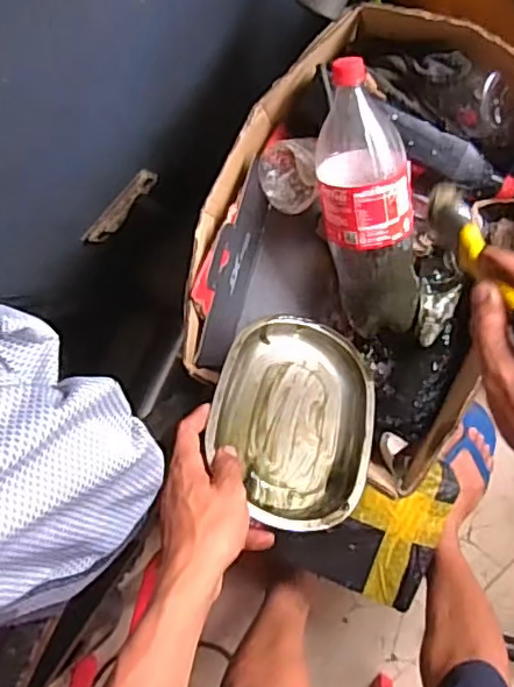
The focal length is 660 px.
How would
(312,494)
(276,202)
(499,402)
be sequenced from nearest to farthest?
(499,402)
(312,494)
(276,202)

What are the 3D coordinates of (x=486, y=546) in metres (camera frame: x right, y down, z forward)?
(0.399, 0.348, 1.149)

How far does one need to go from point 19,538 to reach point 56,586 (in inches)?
5.17

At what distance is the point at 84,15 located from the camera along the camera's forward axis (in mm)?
460

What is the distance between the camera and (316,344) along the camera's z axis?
27.48 inches

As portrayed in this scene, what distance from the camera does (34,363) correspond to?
17.52 inches

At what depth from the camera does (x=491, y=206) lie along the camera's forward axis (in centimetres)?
72.0

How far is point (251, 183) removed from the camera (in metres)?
0.717

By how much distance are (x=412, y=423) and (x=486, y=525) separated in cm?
52.1

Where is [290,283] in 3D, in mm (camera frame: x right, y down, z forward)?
(41, -73, 780)

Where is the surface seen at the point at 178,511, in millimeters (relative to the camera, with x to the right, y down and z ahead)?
(-56, 123, 512)

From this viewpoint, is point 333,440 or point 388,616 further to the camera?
point 388,616

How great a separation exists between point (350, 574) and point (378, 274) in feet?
1.601

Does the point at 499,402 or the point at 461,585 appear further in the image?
the point at 461,585

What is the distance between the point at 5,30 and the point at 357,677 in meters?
1.150

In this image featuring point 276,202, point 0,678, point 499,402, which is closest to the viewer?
point 499,402

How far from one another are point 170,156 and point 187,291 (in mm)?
257

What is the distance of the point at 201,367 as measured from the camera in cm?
72.4

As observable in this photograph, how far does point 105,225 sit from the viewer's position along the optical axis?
2.731 feet

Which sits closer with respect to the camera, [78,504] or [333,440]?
[78,504]

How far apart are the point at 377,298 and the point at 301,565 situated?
467 millimetres

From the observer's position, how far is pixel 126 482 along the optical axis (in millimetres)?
460

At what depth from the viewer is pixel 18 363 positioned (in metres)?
0.435
